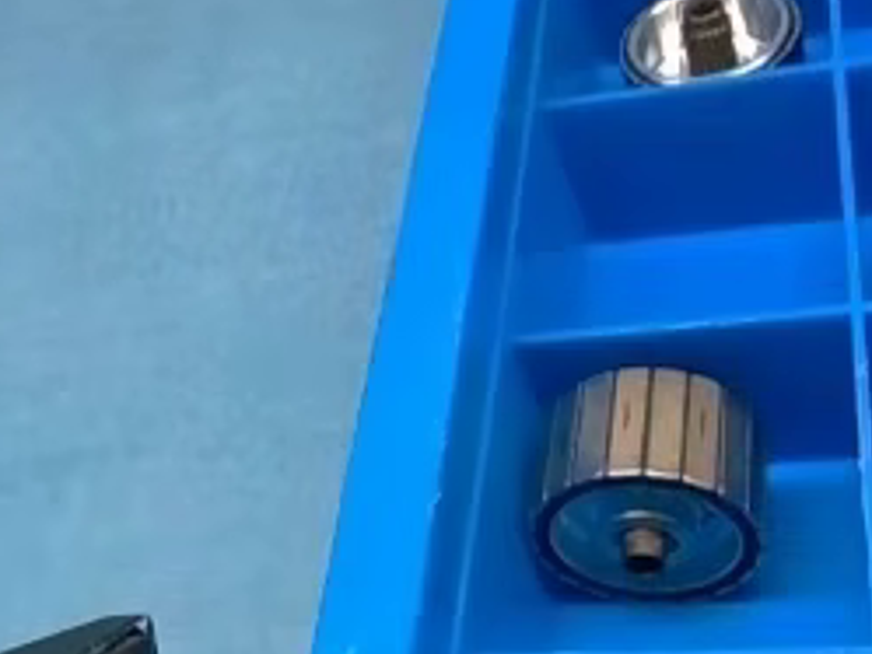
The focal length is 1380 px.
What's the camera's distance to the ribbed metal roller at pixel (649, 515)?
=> ~201 mm
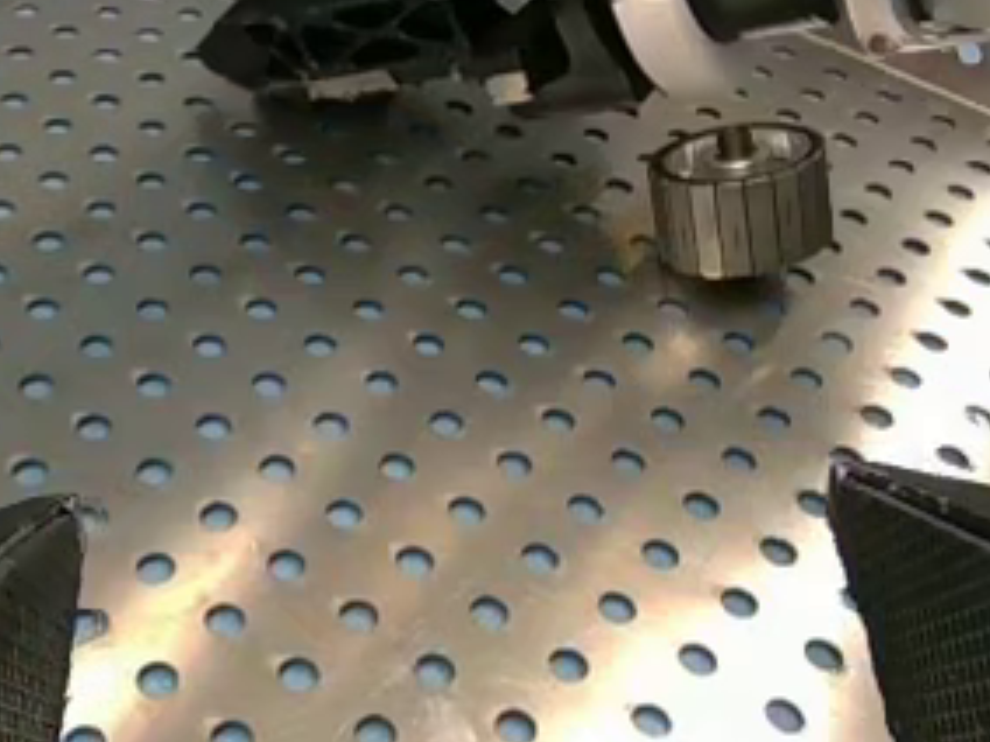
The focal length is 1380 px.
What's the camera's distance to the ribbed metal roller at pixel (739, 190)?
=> ~266 mm
